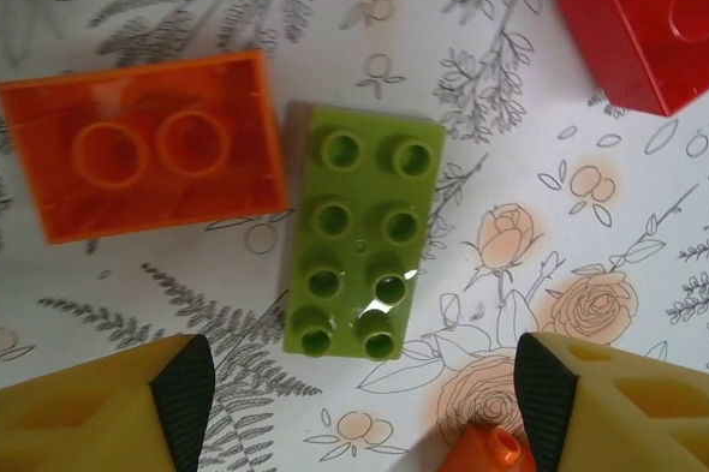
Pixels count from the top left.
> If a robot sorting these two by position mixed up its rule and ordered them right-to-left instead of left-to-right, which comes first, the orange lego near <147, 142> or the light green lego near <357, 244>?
the light green lego
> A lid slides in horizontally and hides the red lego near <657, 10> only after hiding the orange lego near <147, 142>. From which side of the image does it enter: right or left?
left
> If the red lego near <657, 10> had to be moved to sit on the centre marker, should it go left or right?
left
